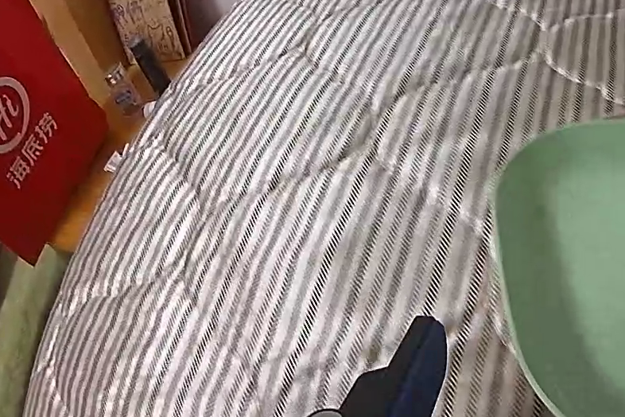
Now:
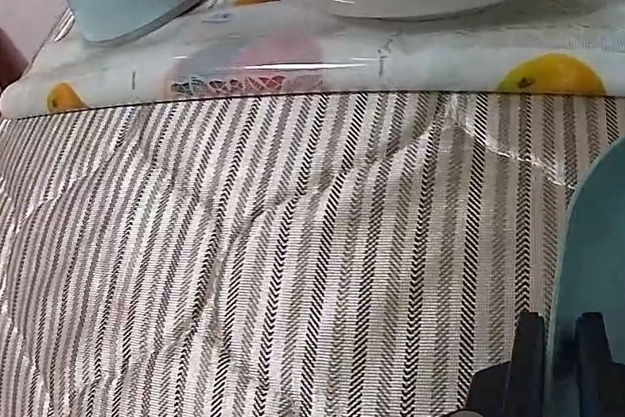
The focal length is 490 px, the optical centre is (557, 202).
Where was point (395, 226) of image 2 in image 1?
out of view
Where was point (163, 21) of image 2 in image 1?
out of view
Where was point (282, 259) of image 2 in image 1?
[588, 36]
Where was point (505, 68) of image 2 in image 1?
out of view
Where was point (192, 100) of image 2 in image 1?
out of view
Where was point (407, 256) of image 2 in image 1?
out of view
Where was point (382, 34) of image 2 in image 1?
out of view
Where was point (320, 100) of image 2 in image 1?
out of view
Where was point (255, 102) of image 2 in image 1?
out of view
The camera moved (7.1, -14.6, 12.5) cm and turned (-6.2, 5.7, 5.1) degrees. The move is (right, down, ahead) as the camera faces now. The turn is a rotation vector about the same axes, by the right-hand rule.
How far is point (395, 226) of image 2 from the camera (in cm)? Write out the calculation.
Match in image 1: out of view, so can't triangulate
Depth by eye ≈ 15.1 cm
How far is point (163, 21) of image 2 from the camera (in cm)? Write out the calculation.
Match in image 1: out of view, so can't triangulate
Depth by eye ≈ 18.4 cm
